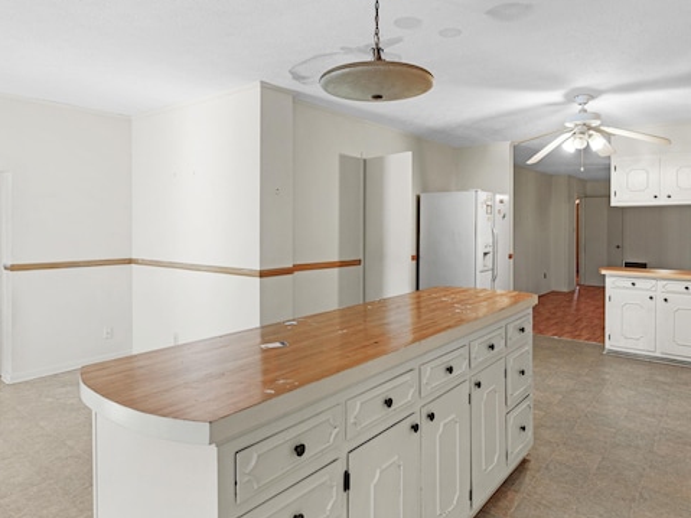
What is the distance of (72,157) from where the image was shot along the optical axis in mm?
4521

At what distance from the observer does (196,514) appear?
1.16 m

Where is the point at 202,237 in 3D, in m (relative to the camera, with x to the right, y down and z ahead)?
(-1.25, -0.20, 4.29)

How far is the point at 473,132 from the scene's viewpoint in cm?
543

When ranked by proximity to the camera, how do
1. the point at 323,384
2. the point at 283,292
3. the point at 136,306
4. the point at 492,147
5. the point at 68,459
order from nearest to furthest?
the point at 323,384 < the point at 68,459 < the point at 283,292 < the point at 136,306 < the point at 492,147

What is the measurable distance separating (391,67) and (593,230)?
29.4ft

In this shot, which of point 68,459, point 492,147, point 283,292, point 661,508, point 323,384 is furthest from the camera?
point 492,147

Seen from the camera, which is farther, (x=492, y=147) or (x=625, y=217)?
(x=625, y=217)

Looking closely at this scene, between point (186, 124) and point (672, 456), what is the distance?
434 cm

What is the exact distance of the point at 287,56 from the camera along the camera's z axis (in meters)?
3.16

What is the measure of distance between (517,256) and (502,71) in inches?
198

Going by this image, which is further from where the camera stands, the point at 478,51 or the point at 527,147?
the point at 527,147

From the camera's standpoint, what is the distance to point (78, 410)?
3.60 meters

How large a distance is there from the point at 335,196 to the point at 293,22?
2198mm

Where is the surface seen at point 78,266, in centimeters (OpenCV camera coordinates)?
(-251, 6, 461)

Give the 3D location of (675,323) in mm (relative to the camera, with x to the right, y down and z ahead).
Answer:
(3120, 604, 4666)

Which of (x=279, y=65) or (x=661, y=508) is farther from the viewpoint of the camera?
(x=279, y=65)

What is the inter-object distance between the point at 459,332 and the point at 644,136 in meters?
2.94

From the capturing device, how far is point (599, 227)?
942cm

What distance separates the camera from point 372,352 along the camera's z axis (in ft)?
5.31

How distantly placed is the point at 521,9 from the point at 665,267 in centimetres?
510

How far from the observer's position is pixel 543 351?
515 centimetres

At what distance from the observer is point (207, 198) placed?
4221mm
